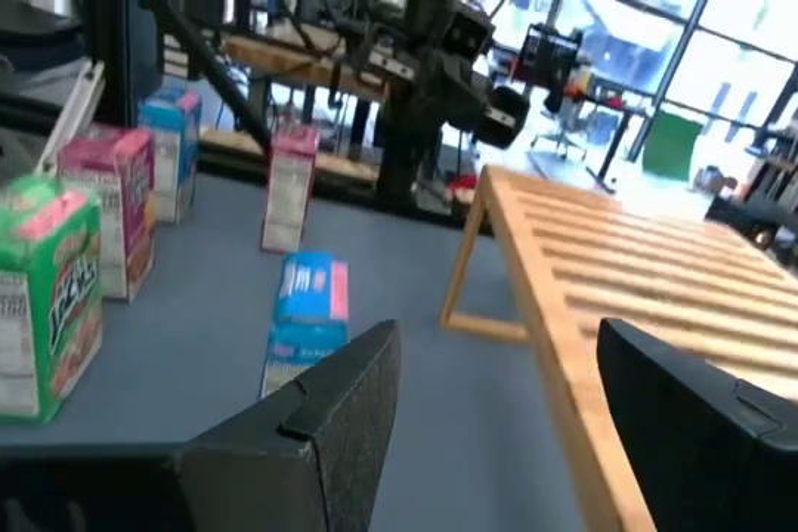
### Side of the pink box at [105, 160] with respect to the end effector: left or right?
left

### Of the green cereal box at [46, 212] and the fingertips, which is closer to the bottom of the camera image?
the fingertips

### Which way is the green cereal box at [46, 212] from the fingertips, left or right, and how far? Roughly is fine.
24 cm to the left

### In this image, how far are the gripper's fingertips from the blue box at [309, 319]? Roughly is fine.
16 cm

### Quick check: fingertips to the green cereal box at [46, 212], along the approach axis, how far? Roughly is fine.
15 cm

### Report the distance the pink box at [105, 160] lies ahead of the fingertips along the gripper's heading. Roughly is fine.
23 cm

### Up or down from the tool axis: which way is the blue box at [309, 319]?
down

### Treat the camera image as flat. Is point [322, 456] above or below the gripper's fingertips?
below

